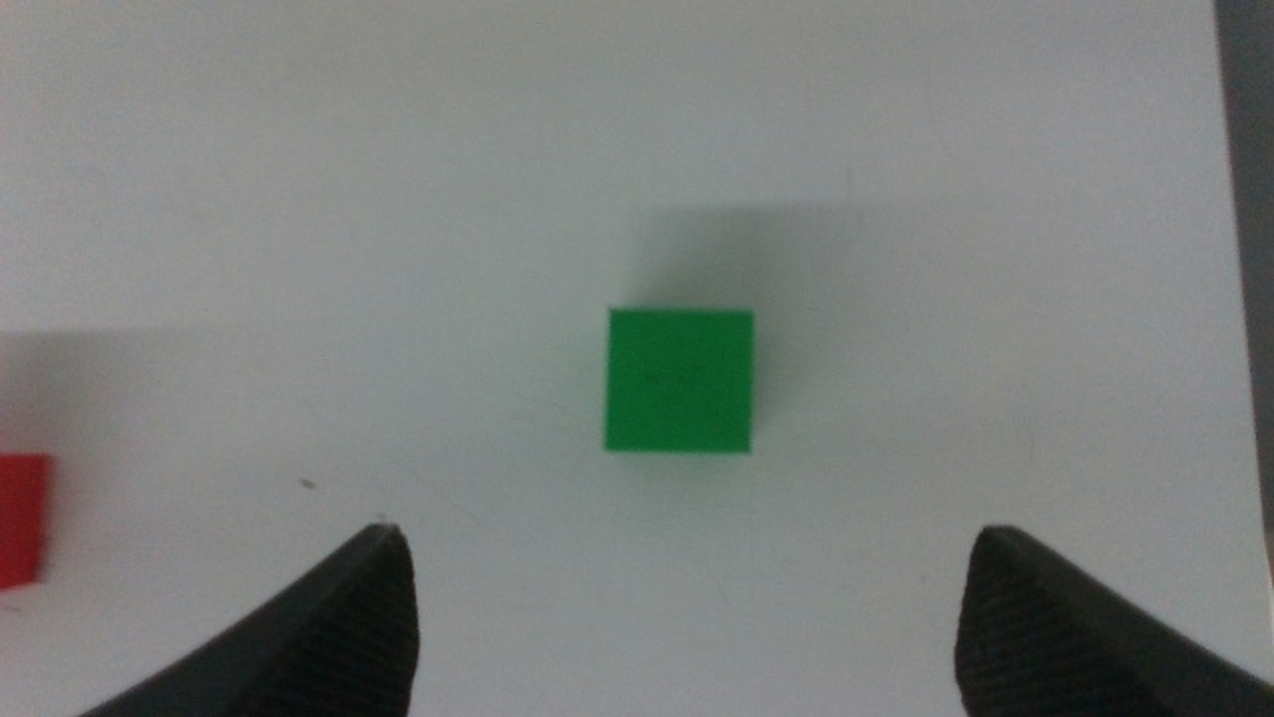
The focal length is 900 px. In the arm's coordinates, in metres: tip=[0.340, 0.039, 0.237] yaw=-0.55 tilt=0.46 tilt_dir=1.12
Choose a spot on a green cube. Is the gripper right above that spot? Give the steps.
Green cube: pixel (679, 369)
Going straight down, the gripper lands at: (684, 498)
Error right in the image ~ -0.002 m
Error up in the image ~ 0.046 m
Image right, in the arm's axes = (cos(yaw), sin(yaw)) = (cos(-0.55), sin(-0.55)) = (0.853, -0.523)
Image up, in the arm's axes = (-sin(yaw), cos(yaw)) = (0.523, 0.853)
Move = error right * image right + error up * image up = -0.002 * (0.853, -0.523) + 0.046 * (0.523, 0.853) = (0.022, 0.040) m
New position = tip + move = (0.340, 0.039) + (0.022, 0.040) = (0.362, 0.079) m
Length of the move = sqrt(0.022**2 + 0.040**2) = 0.046 m
Lined up (within 0.02 m)? 0.046 >= 0.02, so no
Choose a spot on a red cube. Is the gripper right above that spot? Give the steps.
Red cube: pixel (24, 469)
Going straight down, the gripper lands at: (684, 498)
Error right in the image ~ -0.242 m
Error up in the image ~ 0.010 m
Image right, in the arm's axes = (cos(yaw), sin(yaw)) = (cos(-0.55), sin(-0.55)) = (0.853, -0.523)
Image up, in the arm's axes = (-sin(yaw), cos(yaw)) = (0.523, 0.853)
Move = error right * image right + error up * image up = -0.242 * (0.853, -0.523) + 0.010 * (0.523, 0.853) = (-0.201, 0.135) m
New position = tip + move = (0.340, 0.039) + (-0.201, 0.135) = (0.139, 0.174) m
Length of the move = sqrt((-0.201)**2 + 0.135**2) = 0.242 m
Lined up (within 0.02 m)? 0.242 >= 0.02, so no
